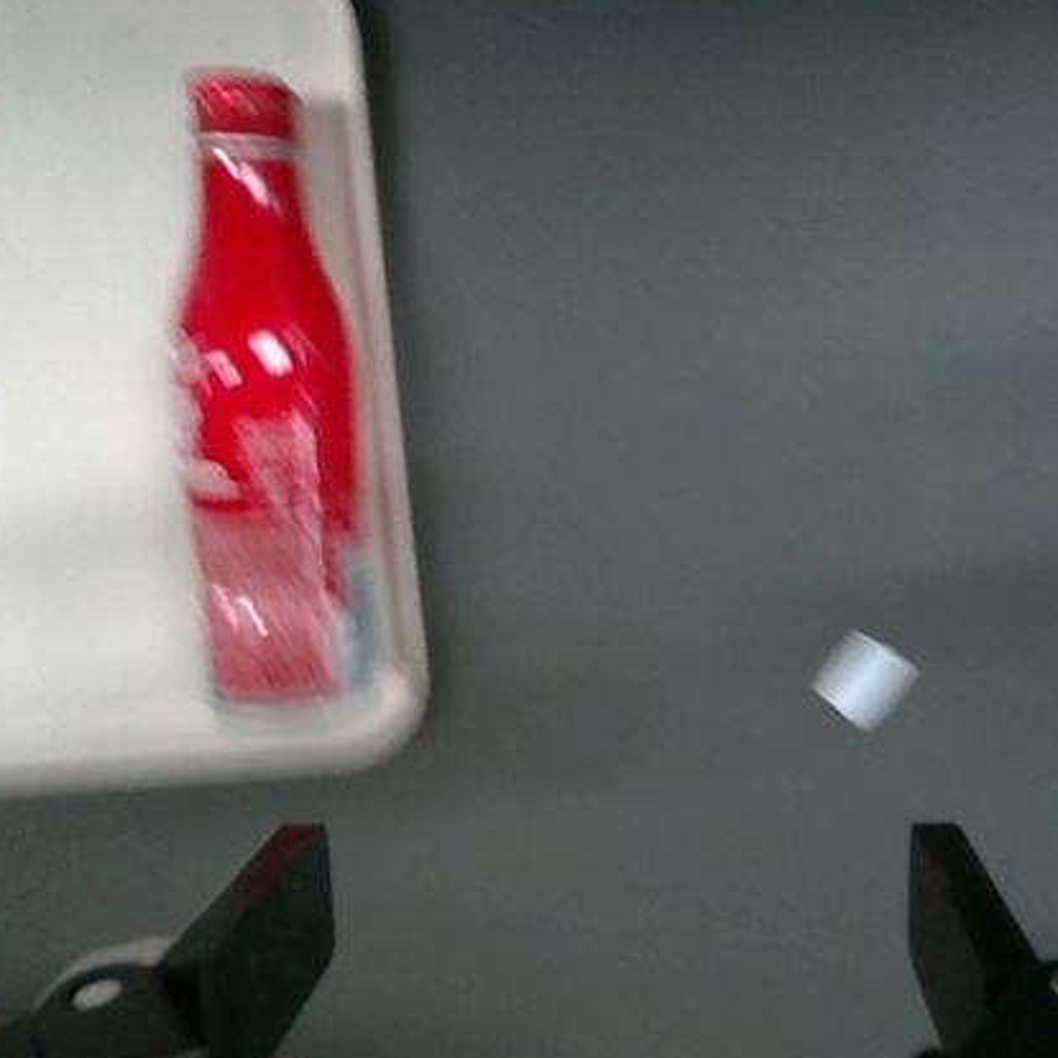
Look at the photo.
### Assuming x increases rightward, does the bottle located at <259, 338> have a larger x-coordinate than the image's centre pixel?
No

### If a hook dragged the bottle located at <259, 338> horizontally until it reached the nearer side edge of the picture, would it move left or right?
Left

